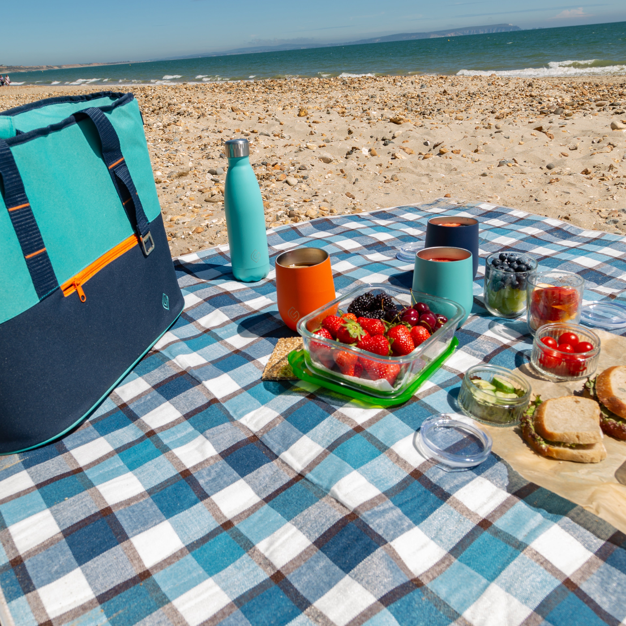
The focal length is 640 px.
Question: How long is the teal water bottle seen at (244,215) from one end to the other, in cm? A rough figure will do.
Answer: Approx. 25 cm

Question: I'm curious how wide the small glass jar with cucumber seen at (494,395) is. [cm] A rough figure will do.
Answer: Approx. 8 cm

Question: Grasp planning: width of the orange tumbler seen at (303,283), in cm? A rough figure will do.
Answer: Approx. 9 cm

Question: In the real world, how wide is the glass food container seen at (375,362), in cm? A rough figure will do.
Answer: Approx. 15 cm

